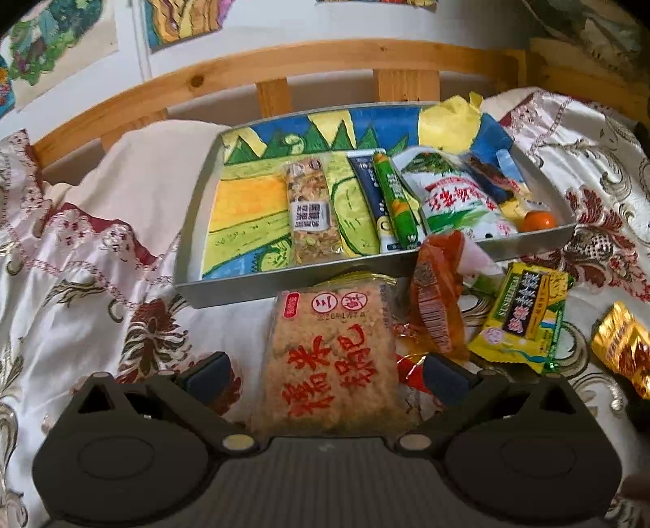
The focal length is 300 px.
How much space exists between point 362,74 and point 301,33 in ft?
0.426

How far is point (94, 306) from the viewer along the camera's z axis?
201 millimetres

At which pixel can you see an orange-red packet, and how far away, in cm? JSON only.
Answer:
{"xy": [437, 300], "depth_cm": 17.1}

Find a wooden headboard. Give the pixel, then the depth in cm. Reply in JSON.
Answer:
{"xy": [284, 65], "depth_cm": 35.1}

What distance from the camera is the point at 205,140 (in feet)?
1.126

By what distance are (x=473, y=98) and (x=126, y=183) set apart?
0.464m

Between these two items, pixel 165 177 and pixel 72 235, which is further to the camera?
pixel 165 177

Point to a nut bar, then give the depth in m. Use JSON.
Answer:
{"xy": [310, 210], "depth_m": 0.235}

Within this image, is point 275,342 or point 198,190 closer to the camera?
point 275,342

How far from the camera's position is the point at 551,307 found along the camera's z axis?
0.519 ft

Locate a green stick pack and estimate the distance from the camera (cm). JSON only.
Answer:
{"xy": [396, 199], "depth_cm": 23.8}

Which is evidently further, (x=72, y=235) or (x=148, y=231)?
(x=148, y=231)

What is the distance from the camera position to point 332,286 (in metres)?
0.197

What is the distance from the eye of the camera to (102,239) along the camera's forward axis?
0.236 metres

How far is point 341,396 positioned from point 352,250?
0.136 m

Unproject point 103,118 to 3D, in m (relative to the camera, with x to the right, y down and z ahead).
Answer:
(-0.343, -0.251, 0.313)

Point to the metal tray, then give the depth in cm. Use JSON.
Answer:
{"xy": [284, 280], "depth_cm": 21.1}

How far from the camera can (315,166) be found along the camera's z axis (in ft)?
0.886

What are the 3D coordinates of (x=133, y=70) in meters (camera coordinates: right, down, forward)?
(-0.324, -0.352, 0.327)

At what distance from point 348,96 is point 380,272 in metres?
0.361

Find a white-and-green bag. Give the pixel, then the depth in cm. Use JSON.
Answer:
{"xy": [454, 194], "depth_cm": 24.5}

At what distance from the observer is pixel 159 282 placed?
9.20 inches

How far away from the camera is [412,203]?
27.4 cm
